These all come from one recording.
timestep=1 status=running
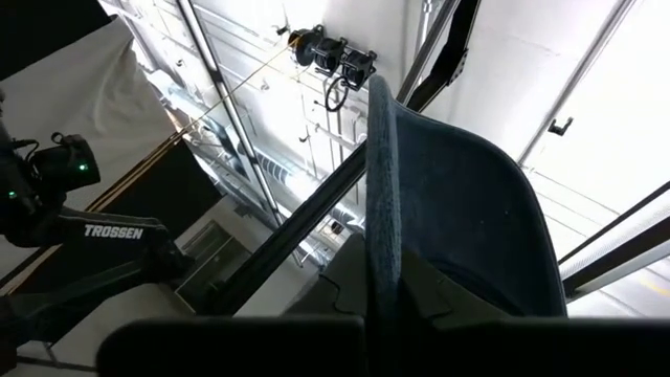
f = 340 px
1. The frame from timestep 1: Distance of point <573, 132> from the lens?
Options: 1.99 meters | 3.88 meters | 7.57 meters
1.99 meters
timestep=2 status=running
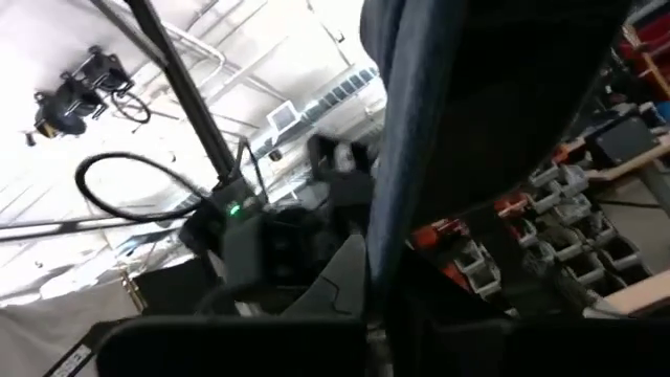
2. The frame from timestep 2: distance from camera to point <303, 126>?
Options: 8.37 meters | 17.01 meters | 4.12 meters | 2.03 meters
4.12 meters
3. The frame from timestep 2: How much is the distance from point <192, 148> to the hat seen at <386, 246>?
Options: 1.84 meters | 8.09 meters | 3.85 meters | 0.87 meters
3.85 meters
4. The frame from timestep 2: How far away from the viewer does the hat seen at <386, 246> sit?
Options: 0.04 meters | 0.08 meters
0.08 meters
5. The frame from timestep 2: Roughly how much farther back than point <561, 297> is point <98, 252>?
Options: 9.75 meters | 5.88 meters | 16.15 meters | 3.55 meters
3.55 meters
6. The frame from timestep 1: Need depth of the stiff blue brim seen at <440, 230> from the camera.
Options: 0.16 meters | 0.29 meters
0.16 meters
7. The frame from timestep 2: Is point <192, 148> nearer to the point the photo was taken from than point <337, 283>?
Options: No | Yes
No
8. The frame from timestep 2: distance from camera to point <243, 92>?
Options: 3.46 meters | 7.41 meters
3.46 meters
